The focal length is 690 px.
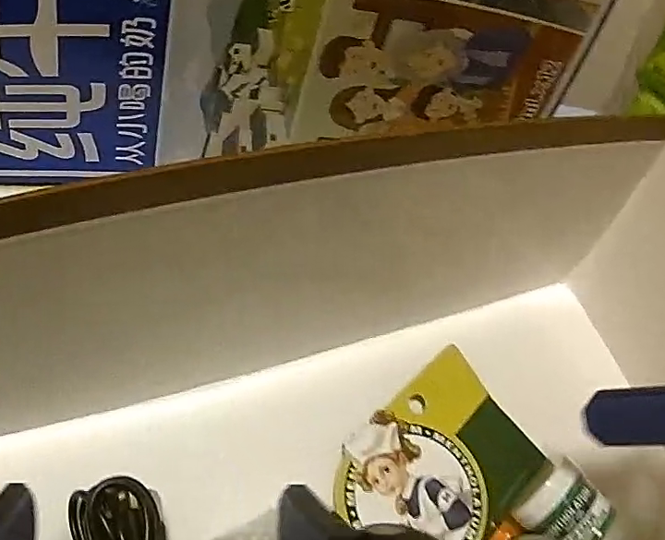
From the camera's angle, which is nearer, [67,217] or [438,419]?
[67,217]

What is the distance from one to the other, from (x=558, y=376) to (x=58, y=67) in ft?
0.833

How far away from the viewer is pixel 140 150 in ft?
0.952

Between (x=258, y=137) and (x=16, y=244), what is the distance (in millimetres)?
162

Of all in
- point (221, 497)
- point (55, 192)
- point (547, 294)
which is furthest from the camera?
point (547, 294)

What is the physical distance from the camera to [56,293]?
0.171 m

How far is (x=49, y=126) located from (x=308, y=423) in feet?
0.529

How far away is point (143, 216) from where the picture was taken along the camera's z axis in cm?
16.6

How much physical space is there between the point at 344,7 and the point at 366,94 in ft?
0.150

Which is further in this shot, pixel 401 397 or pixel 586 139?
pixel 401 397

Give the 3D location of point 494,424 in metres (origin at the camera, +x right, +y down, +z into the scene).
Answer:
(0.069, 0.062, 0.277)

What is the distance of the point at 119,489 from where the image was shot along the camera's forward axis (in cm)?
20.4

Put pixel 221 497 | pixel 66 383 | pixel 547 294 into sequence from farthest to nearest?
1. pixel 547 294
2. pixel 221 497
3. pixel 66 383

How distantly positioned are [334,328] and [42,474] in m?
0.121

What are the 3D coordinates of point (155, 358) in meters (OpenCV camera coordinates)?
(-0.058, 0.029, 0.221)

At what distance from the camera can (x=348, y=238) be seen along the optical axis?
218 mm

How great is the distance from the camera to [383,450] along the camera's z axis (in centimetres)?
25.5

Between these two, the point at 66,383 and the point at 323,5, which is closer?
the point at 66,383

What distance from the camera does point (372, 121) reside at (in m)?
0.303

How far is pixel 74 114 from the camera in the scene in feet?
0.870

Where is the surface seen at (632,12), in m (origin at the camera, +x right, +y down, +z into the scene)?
(0.157, -0.128, 0.307)

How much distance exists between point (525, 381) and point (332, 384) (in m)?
0.093

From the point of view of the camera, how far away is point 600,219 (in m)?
0.302
